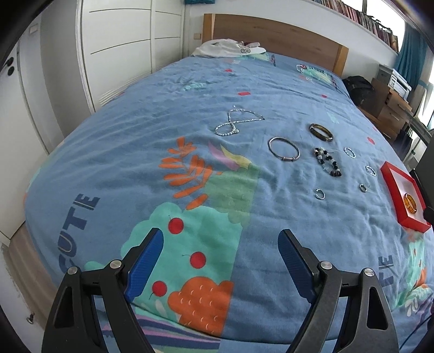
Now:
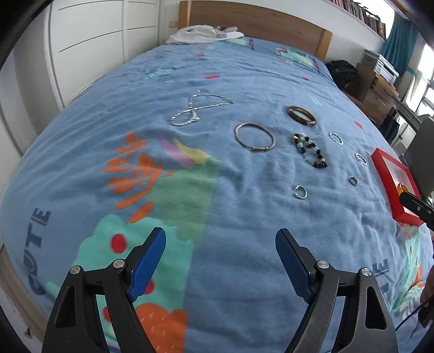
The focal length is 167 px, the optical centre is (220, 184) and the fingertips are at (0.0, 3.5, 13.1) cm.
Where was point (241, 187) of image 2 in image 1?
[275, 187]
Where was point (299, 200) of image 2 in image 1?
[319, 200]
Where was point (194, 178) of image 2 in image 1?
[240, 178]
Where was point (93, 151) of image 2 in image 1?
[143, 150]
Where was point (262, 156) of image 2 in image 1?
[290, 165]
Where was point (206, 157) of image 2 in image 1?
[248, 162]
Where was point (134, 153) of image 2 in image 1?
[186, 155]
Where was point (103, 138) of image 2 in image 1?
[152, 139]
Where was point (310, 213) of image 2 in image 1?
[327, 210]
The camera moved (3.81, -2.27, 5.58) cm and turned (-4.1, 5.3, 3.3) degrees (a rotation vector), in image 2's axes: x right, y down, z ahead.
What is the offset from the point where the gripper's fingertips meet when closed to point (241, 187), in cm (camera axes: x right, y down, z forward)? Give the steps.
In image 1: (275, 187)
Lens distortion: too large to triangulate
Depth by eye ≈ 21.1 cm
Right of the camera = (x - centre x) × depth / focal length = (241 - 220) × 21.1 / 167 = 2.7 cm
Down from the camera = (y - centre y) × depth / focal length = (187 - 184) × 21.1 / 167 = 0.4 cm
From the fingertips = (right, down, depth) - fingertips = (2.7, 0.4, 21.1) - (0.0, 3.5, 13.1) = (2.7, -3.1, 8.0) cm
Is that point where the fingertips would close? no
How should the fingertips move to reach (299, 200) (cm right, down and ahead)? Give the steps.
In image 1: (319, 200)
Lens distortion: large, but it has little effect on this depth
Without the rotation = (319, 200) rotated by (4.1, -5.3, -3.3) degrees = (299, 183)
Parallax in y = 183 - 200 = -17 px
Pixels from centre = 183 - 184 = -1 px
Depth = (focal length × move down - pixels from centre × move ahead) / parallax = (167 × (-2.27) - (-1) × 5.58) / (-17) = (-379.09 - (-5.58)) / (-17) = -373.51 / (-17) = 22.0 cm
Right of the camera ≈ 11.4 cm
Down from the camera ≈ 2.2 cm
From the fingertips = (right, down, depth) - fingertips = (11.4, 2.2, 22.0) - (0.0, 3.5, 13.1) = (11.4, -1.3, 8.9) cm
Is that point where the fingertips would close? no
